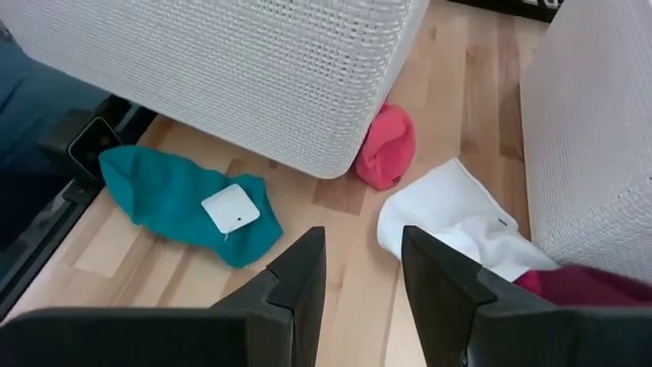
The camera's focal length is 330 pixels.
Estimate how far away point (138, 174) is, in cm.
28.5
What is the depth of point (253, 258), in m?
0.27
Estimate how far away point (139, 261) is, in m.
0.27
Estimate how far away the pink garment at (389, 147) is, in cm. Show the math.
Actual size ≈ 7.8 cm
Edges: (372, 187), (405, 111)
Size in the image = √((405 − 372)² + (187 − 111)²) = 83 px
Distance from the camera = focal length × actual size / size in the image = 330 × 7.8 / 83 = 31.0 cm
